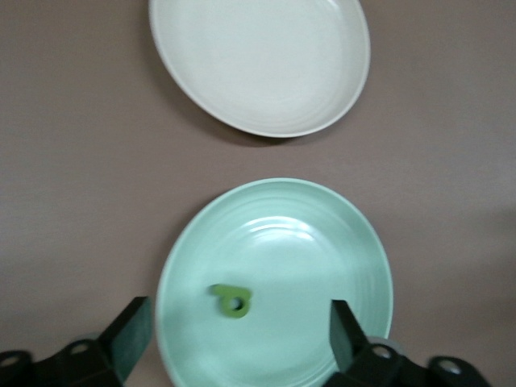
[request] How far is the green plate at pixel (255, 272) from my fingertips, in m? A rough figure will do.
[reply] 0.10
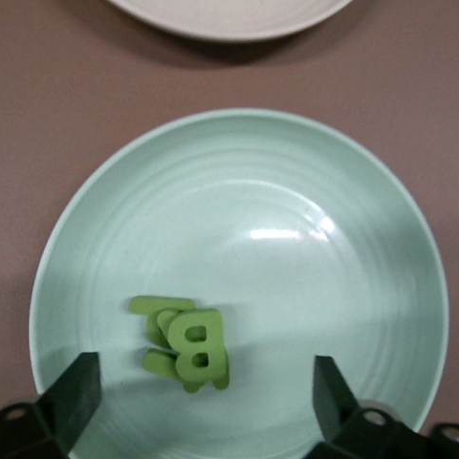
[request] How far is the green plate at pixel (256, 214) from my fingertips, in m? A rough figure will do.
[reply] 0.08
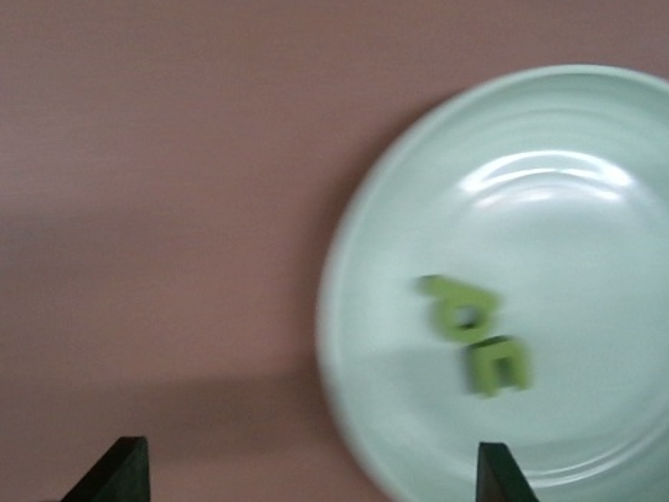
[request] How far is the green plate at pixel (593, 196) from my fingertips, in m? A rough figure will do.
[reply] 0.16
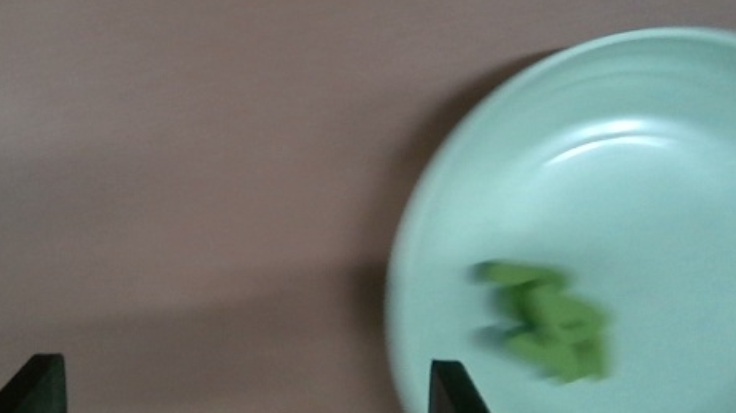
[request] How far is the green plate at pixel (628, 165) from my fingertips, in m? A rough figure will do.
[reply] 0.17
